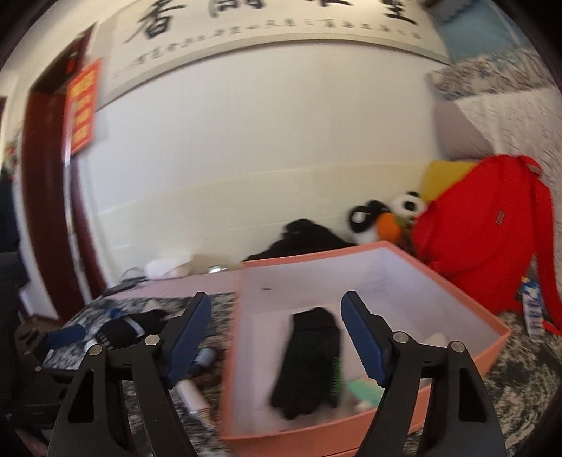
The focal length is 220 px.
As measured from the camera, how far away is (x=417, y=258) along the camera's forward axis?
0.421m

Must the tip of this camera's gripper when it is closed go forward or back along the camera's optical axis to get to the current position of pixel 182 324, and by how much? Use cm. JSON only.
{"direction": "back", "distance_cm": 5.0}

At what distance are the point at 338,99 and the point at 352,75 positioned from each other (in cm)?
13.2

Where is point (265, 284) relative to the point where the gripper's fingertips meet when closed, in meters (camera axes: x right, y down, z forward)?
(-0.022, 0.056, 0.302)

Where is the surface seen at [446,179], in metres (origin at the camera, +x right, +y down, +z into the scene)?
(0.592, -0.207, 0.554)

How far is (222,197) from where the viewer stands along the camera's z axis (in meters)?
0.736

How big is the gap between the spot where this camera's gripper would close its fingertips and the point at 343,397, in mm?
221

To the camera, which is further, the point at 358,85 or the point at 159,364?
the point at 358,85

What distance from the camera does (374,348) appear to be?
0.226 ft

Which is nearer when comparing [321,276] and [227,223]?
[321,276]

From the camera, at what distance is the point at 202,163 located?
2.307 ft

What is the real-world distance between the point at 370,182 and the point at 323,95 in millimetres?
361

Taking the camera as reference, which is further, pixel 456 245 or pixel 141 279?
pixel 141 279

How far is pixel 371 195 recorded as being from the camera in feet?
2.388

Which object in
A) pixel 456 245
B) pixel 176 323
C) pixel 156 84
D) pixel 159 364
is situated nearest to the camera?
pixel 159 364

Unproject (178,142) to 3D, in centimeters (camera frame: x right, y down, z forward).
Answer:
(-35.7, -35.4, 67.9)

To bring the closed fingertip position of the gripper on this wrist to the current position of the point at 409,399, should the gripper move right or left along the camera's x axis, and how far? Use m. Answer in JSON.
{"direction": "right", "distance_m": 0.039}

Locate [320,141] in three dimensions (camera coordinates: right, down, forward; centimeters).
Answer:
(15.5, -33.5, 67.9)

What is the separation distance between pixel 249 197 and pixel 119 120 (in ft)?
2.267

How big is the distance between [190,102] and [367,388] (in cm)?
92.0

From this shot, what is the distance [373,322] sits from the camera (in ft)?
0.266

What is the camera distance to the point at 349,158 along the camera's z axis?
2.272 feet

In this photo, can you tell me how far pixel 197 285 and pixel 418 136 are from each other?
38.83 inches

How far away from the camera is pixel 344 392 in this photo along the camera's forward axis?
23.2 cm

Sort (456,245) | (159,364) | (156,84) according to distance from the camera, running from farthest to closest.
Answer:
1. (156,84)
2. (456,245)
3. (159,364)

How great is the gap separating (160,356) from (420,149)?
95.6cm

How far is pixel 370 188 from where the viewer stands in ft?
2.364
